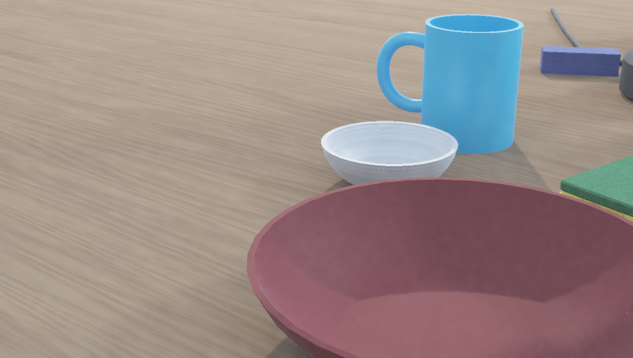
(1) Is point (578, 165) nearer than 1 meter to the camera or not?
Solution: yes
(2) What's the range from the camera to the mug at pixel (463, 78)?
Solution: about 0.550 meters
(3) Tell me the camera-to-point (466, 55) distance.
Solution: about 0.544 meters
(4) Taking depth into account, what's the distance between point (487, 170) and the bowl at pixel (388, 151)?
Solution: about 0.066 meters
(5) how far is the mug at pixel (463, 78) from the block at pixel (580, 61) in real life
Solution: about 0.263 meters
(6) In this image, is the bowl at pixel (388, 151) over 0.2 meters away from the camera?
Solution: yes
